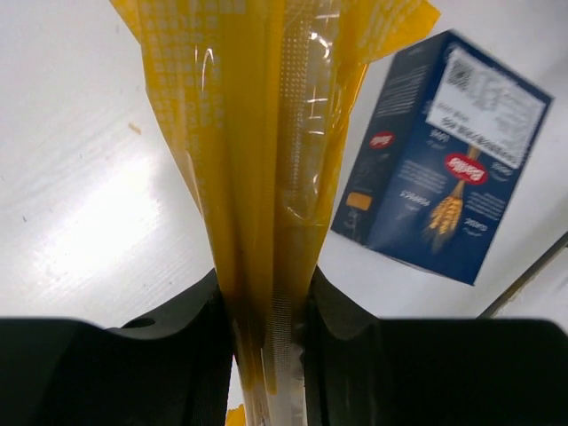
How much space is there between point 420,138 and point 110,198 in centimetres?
27.3

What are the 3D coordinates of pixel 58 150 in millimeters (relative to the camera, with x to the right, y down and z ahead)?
(-189, -55, 289)

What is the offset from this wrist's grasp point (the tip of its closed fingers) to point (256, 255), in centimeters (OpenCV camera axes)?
(0.0, -0.8, -6.8)

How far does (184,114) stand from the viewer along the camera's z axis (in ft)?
0.213

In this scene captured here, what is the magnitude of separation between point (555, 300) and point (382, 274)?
0.901ft

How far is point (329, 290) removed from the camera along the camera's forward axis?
0.324 feet

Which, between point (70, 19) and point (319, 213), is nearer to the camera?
point (319, 213)

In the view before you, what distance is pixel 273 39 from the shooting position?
0.059 metres

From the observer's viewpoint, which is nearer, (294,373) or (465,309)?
(294,373)

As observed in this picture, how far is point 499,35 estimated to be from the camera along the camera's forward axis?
1.285ft

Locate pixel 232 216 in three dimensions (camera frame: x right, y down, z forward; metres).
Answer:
(-0.012, 0.000, 0.078)

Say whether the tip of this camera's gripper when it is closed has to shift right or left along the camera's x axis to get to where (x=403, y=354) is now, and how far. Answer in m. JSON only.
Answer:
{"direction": "right", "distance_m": 0.017}

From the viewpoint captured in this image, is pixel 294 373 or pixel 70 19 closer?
pixel 294 373

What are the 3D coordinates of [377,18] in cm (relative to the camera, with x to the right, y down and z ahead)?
(1.8, -3.7, 6.5)

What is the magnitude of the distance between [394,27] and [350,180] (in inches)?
11.60

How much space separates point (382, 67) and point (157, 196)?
25.8 centimetres

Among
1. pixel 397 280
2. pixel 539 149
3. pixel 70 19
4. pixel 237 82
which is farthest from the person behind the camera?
pixel 539 149

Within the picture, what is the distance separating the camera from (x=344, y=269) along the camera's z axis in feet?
1.249

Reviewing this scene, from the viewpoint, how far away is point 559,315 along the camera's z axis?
18.82 inches

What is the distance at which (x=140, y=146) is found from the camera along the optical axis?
1.006ft

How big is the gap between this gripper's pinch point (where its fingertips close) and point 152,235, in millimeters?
206

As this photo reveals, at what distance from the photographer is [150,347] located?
51 millimetres

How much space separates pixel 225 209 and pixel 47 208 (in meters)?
0.288

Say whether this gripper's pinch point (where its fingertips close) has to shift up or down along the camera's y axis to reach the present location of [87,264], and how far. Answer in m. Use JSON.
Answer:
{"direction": "down", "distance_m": 0.026}

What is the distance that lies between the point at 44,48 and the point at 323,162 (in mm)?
311

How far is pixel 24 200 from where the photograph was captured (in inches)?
11.33

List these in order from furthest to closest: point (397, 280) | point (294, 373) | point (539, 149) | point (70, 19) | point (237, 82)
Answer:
point (539, 149) → point (397, 280) → point (70, 19) → point (294, 373) → point (237, 82)
